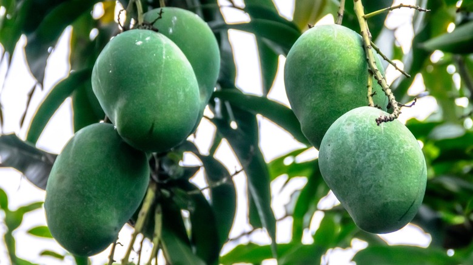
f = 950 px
camera range to pixel [355, 184]: 608 mm
pixel [410, 164] z-depth: 613 mm
viewer distance to the narrow leaf located at [265, 110]: 984 mm
pixel [89, 225] camera depth: 721 mm
the unripe mango located at [94, 189] to the narrow leaf located at [265, 110] dist: 300 mm
